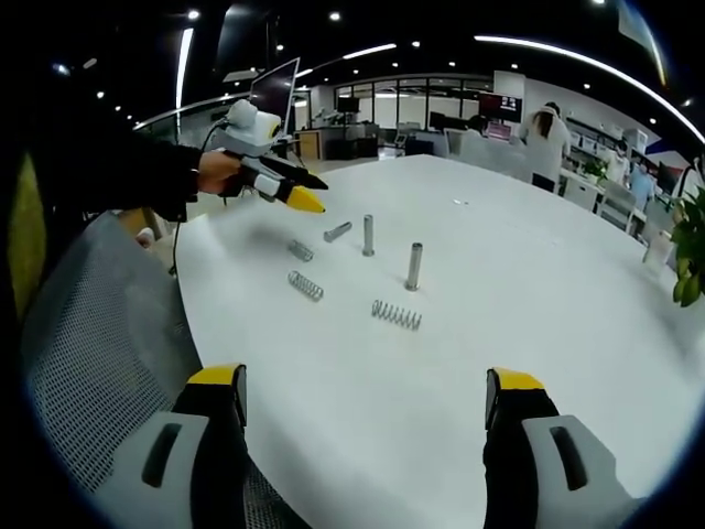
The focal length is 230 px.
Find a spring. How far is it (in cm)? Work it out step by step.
Location: (404, 319)
Edge pixels: (373, 306), (419, 323)
Apparent size = sqrt((419 - 373)^2 + (323 - 306)^2) = 49 px
Real size ≈ 5.2 cm
Distance = focal length * real size / apparent size = 230 * 5.2 / 49 = 24.4 cm
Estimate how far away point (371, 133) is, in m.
4.753
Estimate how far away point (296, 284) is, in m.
0.282
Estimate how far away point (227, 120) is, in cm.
22.9
